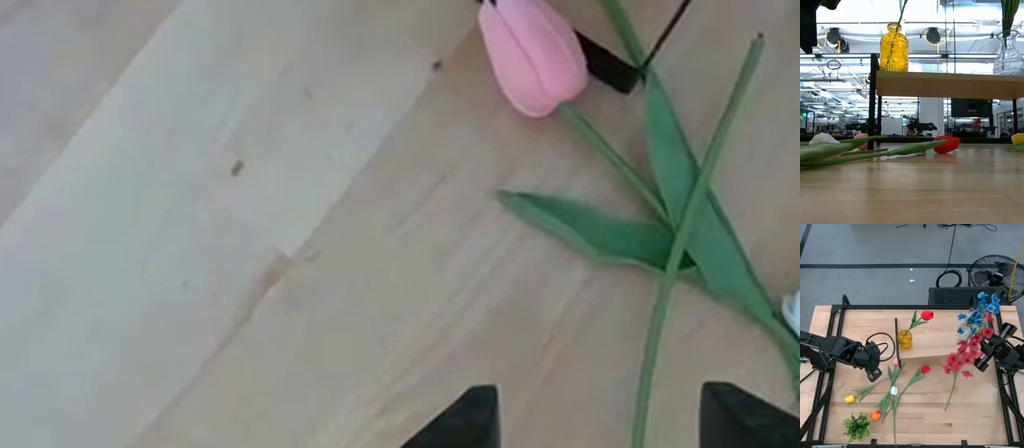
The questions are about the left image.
Q: Work out how far pixel column 560, row 123 is from the camera's viewpoint. [millimeters]
A: 279 millimetres.
Q: Give me the depth of the pink tulip near column 533, row 51. [millimeters]
A: 256 millimetres.
Q: Is pixel column 676, row 361 out past 100 millimetres from the camera?
A: Yep.
Q: Please tell me the depth of pixel column 717, row 231 as seen from the camera. [millimeters]
A: 254 millimetres.
Q: Please verify whether the lens is less than 600 millimetres from pixel column 601, row 66.
A: Yep.
Q: How much is the distance from pixel column 560, row 123 to the pink tulip near column 533, row 51 in millimeters?
A: 35 millimetres.
